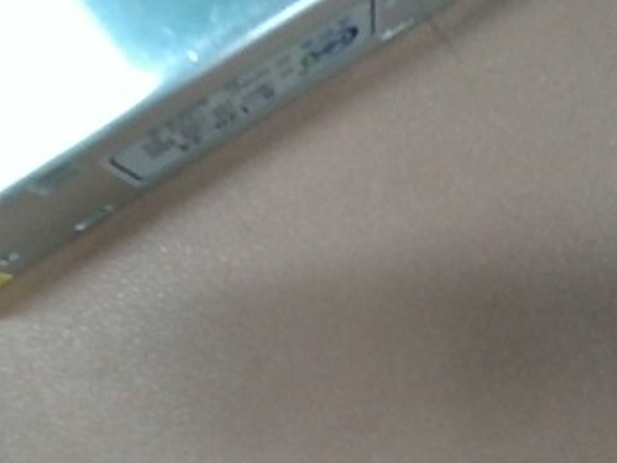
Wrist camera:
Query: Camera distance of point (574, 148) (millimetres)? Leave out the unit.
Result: 164
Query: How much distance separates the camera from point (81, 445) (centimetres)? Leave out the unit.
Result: 16
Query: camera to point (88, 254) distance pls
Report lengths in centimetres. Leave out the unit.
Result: 17
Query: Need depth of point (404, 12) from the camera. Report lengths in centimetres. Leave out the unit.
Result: 16
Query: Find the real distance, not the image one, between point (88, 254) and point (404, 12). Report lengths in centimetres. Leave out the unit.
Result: 7
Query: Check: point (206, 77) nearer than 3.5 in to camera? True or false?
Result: False
